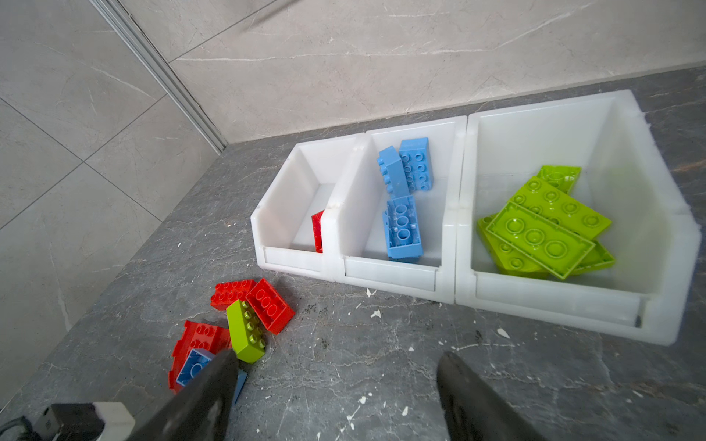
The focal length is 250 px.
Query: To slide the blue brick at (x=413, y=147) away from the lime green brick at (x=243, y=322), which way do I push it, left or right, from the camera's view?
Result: right
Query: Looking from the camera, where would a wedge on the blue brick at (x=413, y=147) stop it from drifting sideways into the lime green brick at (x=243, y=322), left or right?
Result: left
